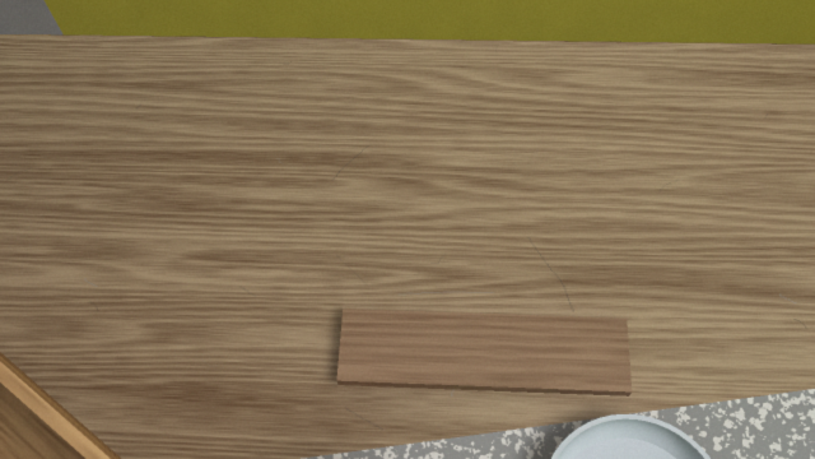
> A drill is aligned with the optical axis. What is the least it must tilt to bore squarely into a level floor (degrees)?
27
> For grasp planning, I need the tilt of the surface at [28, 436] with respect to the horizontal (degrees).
0
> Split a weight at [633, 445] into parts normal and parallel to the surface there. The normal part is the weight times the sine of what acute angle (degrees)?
89
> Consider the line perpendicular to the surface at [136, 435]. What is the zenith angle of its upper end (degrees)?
0
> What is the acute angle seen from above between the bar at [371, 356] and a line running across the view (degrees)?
3
